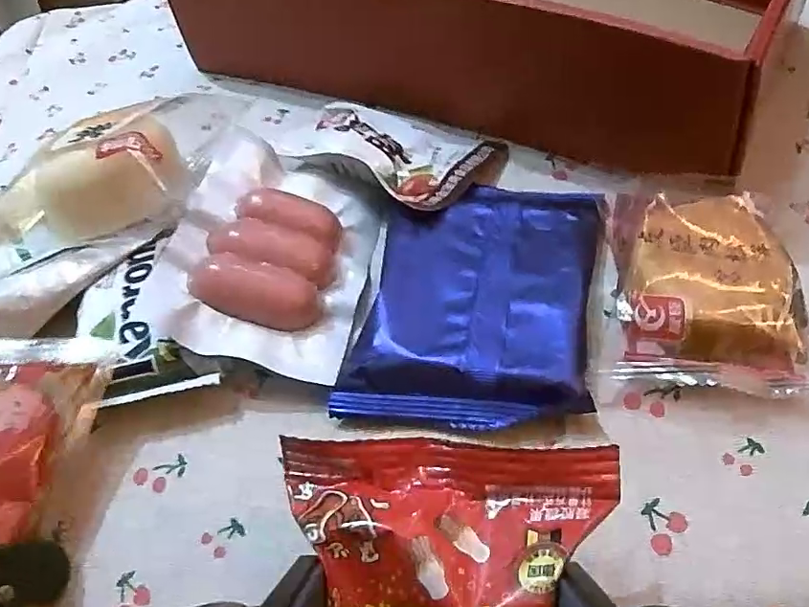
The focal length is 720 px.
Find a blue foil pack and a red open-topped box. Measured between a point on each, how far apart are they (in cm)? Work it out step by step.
Blue foil pack: at (473, 335), depth ≈ 21.7 cm
Red open-topped box: at (595, 15), depth ≈ 21.3 cm
Offset across the image ≈ 12.0 cm
Depth offset = 21.7 - 21.3 = 0.4 cm
Straight-line distance = √(offset across the image² + depth offset²) = √(12.0² + 0.4²) = 12.0 cm
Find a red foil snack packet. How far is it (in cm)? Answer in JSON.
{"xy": [446, 547], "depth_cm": 14.1}
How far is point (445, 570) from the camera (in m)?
0.139
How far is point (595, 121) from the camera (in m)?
0.249
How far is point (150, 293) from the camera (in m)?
0.219
